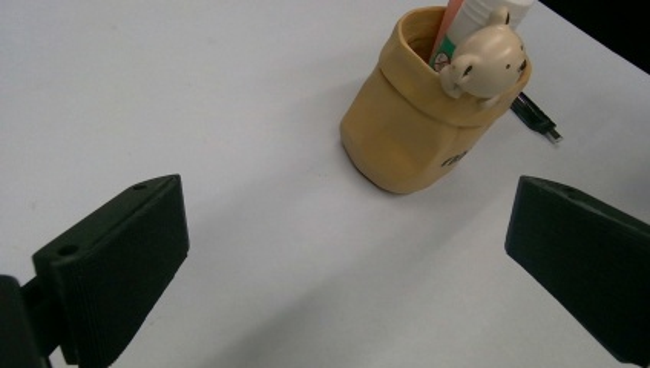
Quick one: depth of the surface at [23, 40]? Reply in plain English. The depth of the surface at [23, 40] is 20.2 cm.
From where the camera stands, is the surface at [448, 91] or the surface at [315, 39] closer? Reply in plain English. Of the two, the surface at [448, 91] and the surface at [315, 39], the one nearest the camera is the surface at [448, 91].
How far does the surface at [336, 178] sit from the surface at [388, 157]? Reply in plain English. Measured point to point, the surface at [388, 157] and the surface at [336, 178] are 3.6 cm apart.
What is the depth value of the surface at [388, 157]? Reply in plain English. Relative to the camera, the surface at [388, 157] sits at a depth of 17.8 cm.
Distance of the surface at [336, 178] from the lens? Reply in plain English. Relative to the camera, the surface at [336, 178] sits at a depth of 19.8 cm.
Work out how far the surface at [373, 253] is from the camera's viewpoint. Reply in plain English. From the viewpoint of this photo, the surface at [373, 253] is 17.7 cm away.
